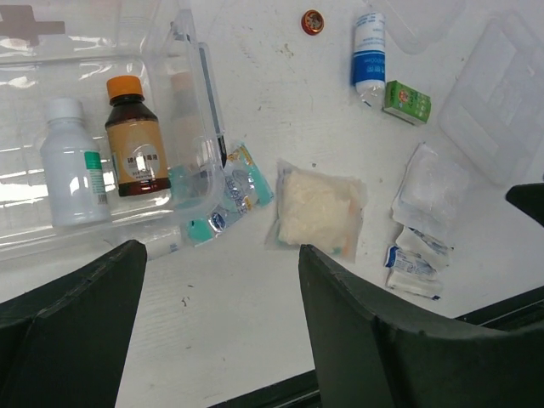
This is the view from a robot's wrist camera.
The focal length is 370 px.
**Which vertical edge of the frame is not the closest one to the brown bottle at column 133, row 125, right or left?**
right

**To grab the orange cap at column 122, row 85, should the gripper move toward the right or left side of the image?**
left

